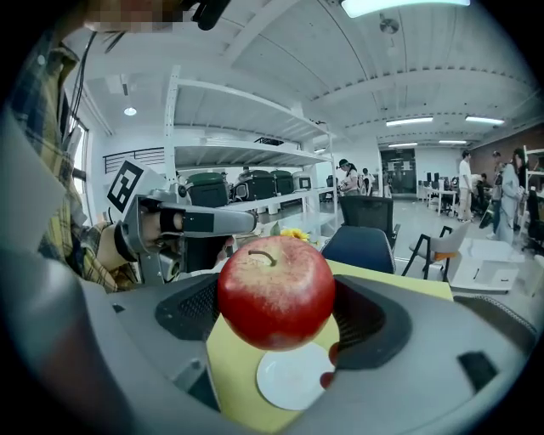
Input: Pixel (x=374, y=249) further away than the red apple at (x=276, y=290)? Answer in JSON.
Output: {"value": true}
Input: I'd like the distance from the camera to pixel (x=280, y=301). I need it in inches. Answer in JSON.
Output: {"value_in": 2.4}
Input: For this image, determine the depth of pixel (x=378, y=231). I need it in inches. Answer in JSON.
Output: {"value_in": 25.0}
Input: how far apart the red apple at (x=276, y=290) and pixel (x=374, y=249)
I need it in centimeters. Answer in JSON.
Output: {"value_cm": 79.3}
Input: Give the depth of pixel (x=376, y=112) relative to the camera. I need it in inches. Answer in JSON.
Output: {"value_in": 90.8}
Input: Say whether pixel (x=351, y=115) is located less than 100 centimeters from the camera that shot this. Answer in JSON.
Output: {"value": false}
